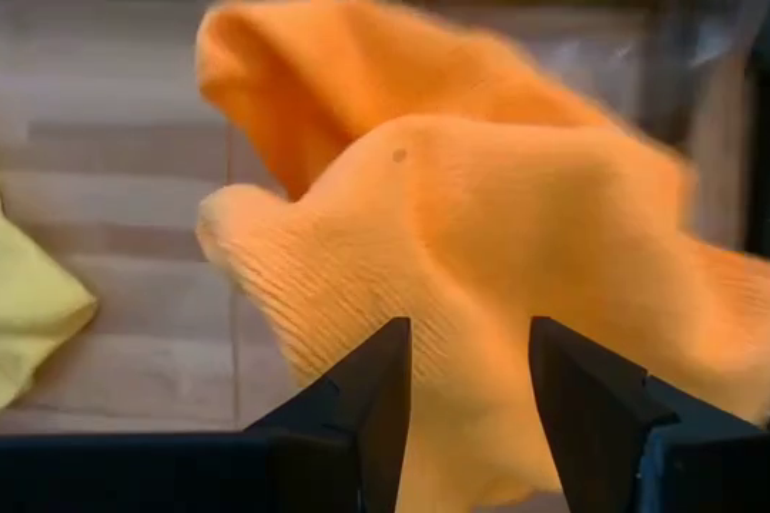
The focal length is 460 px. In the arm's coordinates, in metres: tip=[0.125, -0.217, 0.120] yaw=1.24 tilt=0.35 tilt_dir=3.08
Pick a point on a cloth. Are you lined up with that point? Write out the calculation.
Cloth: at (375, 144)
Where the gripper would land: (478, 326)
Error right in the image ≈ -0.027 m
Error up in the image ≈ 0.049 m
Image right, in the arm's axes = (cos(yaw), sin(yaw)) = (cos(1.24), sin(1.24)) = (0.325, 0.946)
Image up, in the arm's axes = (-sin(yaw), cos(yaw)) = (-0.946, 0.325)
Move = error right × image right + error up × image up = -0.027 × (0.325, 0.946) + 0.049 × (-0.946, 0.325) = (-0.055, -0.010) m
Goal = tip + move = (0.125, -0.217) + (-0.055, -0.010) = (0.070, -0.227) m
Length of the move = √((-0.055)² + (-0.010)²) = 0.056 m
Lined up (within 0.02 m)? 0.056 ≥ 0.02, so no
